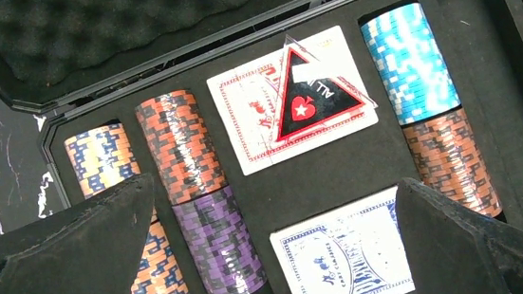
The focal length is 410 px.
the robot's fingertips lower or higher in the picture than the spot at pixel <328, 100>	lower
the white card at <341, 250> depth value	25.6 cm
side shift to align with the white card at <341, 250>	4.1 cm right
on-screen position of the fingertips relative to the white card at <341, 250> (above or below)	above
